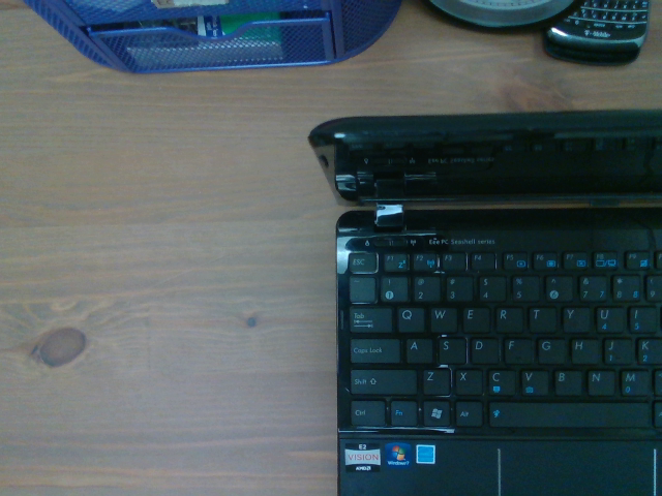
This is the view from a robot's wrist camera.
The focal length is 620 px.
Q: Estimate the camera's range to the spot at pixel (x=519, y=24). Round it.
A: 15 inches
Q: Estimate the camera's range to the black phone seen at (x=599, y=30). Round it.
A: 15 inches
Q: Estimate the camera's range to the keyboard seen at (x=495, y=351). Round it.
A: 13 inches
